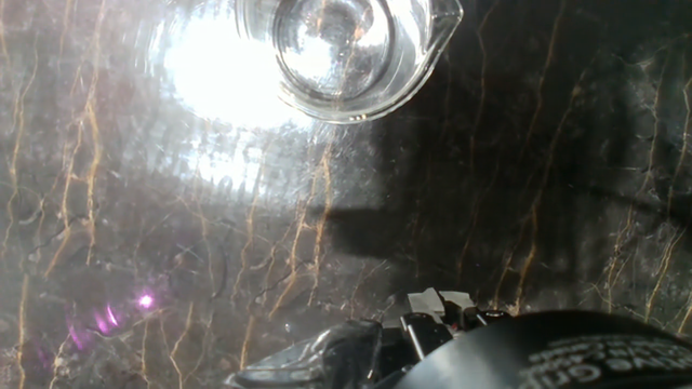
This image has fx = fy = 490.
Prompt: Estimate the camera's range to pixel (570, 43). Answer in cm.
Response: 31.5 cm

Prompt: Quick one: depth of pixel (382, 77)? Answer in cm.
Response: 31.0 cm

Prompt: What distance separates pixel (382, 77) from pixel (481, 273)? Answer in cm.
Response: 15.3 cm

